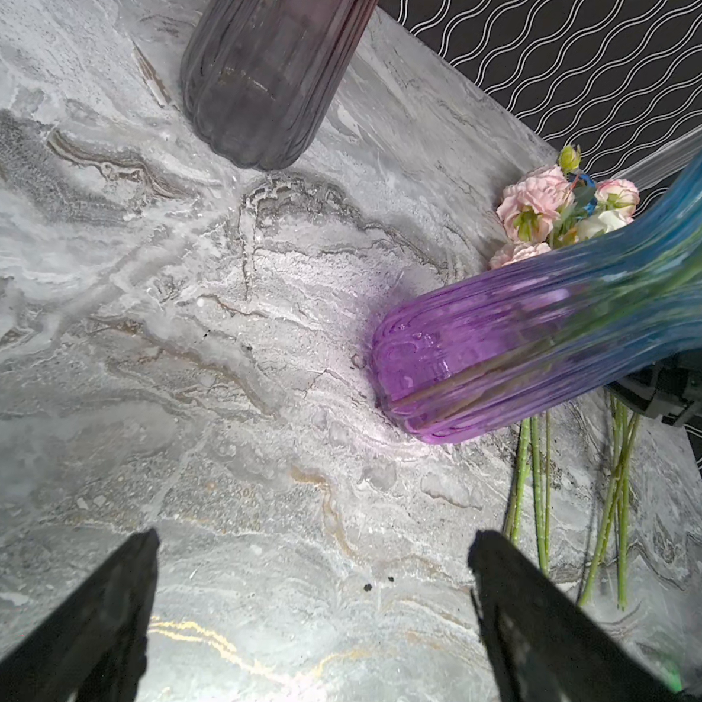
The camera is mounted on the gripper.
Operator: Check the wrist cam and decide if the hand goes up or down to aim at the dark vase at (270, 52).
Robot: up
Operator: Tell me the sideways distance I'd have to cover to line up with the dark vase at (270, 52).
Robot: 2.9 centimeters to the left
Operator: Question for the scene: gripper goes 10 centimeters ahead in its facing direction — is the dark vase at (270, 52) still beyond it?
Robot: yes
